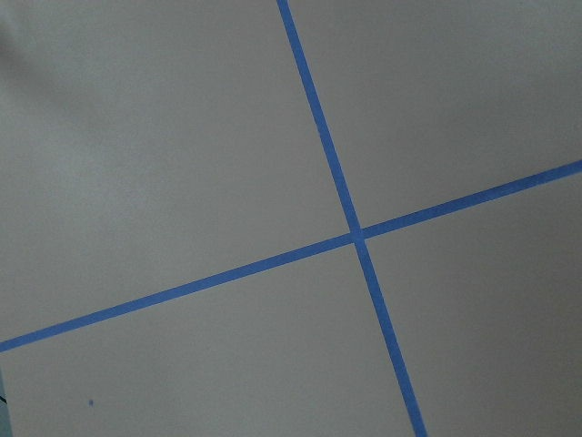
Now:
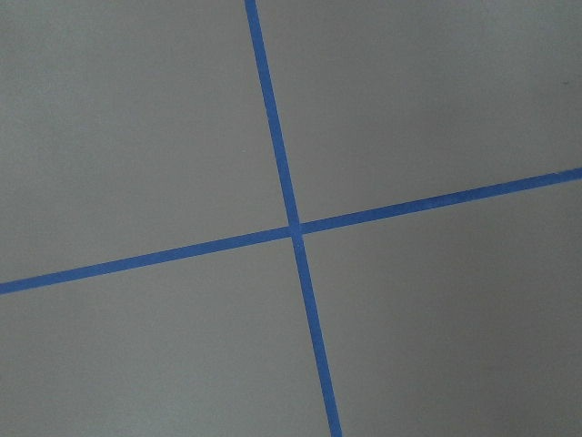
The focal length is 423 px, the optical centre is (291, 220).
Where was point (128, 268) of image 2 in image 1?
[202, 288]
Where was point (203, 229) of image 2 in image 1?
[268, 245]
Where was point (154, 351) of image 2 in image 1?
[231, 368]
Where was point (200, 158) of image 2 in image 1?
[260, 178]
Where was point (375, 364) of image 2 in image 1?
[456, 366]
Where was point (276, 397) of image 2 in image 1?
[357, 408]
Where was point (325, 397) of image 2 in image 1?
[407, 405]
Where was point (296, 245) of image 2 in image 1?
[359, 251]
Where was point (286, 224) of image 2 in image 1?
[348, 230]
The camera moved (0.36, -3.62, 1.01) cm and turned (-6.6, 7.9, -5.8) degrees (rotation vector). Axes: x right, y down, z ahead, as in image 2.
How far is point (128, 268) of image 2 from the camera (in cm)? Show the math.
Match in image 1: (202, 288)
Lens distortion: small
Without the rotation = (202, 288) rotated by (6.6, -7.9, 5.8) degrees = (136, 228)
Parallax in y = 228 − 268 = -40 px
Pixels from centre = 228 − 220 = 8 px
Depth = (focal length × move down − pixels from centre × move ahead) ÷ parallax = (423 × (-3.62) − 8 × 1.01) ÷ (-40) = (-1531.26 − 8.08) ÷ (-40) = -1539.34 ÷ (-40) = 38.5 cm
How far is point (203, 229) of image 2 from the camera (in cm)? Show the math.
Match in image 1: (268, 245)
Lens distortion: small
Without the rotation = (268, 245) rotated by (6.6, -7.9, 5.8) degrees = (209, 191)
Parallax in y = 191 − 229 = -38 px
Pixels from centre = 191 − 220 = -29 px
Depth = (focal length × move down − pixels from centre × move ahead) ÷ parallax = (423 × (-3.62) − (-29) × 1.01) ÷ (-38) = (-1531.26 − (-29.29)) ÷ (-38) = -1501.97 ÷ (-38) = 39.5 cm
